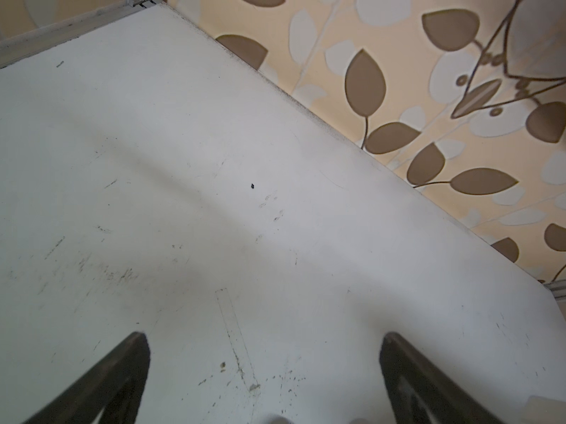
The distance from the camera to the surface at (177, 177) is 10.2 inches.
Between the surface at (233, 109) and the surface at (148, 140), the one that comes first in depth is the surface at (148, 140).
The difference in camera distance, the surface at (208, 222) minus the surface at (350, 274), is -2.9 inches.
